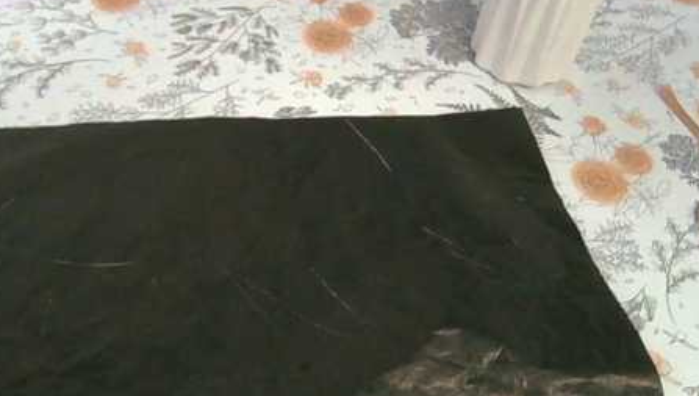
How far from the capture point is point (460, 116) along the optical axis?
0.527 metres

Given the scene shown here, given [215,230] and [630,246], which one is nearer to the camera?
[215,230]

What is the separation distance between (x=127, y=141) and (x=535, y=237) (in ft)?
0.933

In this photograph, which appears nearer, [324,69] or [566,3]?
[566,3]

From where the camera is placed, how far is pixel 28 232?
1.320 ft

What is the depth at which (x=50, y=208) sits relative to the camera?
41.6cm

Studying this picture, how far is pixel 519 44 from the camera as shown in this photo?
1.721 ft

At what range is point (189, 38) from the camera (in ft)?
1.760

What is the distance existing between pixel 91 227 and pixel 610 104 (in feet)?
1.353

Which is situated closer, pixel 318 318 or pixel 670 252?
pixel 318 318

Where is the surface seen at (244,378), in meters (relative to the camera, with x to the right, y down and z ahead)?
(-0.059, 0.100, 0.370)

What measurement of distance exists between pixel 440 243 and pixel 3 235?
276 millimetres

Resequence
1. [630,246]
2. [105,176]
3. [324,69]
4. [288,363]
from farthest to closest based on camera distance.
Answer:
[324,69], [630,246], [105,176], [288,363]

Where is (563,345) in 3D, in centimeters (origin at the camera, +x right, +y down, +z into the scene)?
(12.3, 8.6, 40.6)

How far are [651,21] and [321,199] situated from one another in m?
0.385

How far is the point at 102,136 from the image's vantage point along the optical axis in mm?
459

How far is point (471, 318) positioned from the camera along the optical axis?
0.415 metres

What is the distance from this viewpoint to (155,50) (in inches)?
20.55

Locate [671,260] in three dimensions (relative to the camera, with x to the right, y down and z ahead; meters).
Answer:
(0.215, 0.042, 0.477)

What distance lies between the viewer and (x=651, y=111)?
56.8 cm

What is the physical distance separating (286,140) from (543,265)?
19.2 cm

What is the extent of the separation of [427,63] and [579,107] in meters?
0.124

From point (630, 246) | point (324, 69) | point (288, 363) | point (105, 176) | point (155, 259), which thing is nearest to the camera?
point (288, 363)
